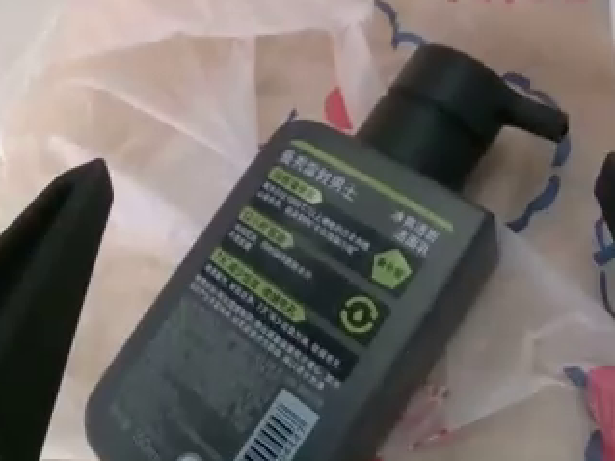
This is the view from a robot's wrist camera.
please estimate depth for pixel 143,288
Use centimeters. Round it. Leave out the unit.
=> 19
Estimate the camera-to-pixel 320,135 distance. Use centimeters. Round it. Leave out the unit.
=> 16
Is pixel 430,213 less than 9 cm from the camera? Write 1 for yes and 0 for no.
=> 0
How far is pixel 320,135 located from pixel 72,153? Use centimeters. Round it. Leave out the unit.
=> 10
